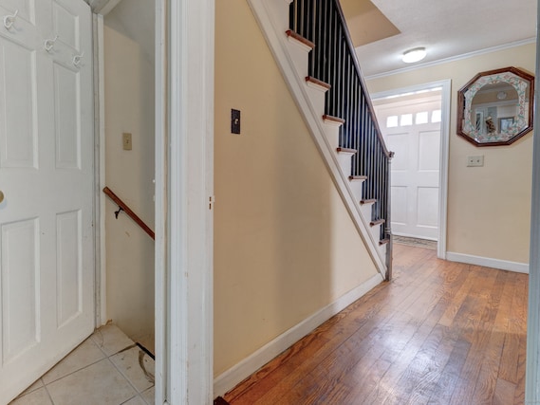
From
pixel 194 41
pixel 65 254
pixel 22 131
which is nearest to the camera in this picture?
pixel 194 41

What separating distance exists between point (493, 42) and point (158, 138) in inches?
132

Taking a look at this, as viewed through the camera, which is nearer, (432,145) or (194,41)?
(194,41)

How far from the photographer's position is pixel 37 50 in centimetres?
129

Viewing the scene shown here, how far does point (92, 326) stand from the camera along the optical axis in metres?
1.68

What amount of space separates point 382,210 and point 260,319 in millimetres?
1692

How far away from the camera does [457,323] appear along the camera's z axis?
1841 millimetres

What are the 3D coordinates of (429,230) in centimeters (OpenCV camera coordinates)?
(237, 41, 433)

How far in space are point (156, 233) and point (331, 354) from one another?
3.63 feet

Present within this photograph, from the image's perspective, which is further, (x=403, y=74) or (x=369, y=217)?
(x=403, y=74)

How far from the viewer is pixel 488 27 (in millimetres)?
2514

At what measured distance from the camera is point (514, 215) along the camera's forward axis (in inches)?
113

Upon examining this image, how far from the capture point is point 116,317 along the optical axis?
1.82 meters

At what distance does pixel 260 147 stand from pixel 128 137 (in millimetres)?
912

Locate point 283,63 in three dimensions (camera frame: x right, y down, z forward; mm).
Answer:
(65, -680, 1415)

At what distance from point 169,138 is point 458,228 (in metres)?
3.31

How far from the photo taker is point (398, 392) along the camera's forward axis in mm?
1260

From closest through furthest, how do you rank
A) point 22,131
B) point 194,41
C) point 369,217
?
1. point 194,41
2. point 22,131
3. point 369,217

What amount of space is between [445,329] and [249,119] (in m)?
1.70

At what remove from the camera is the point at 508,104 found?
2.88 m

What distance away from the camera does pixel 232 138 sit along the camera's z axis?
3.95ft

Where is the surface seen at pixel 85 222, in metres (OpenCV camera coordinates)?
(-1.03, 0.11, 1.62)
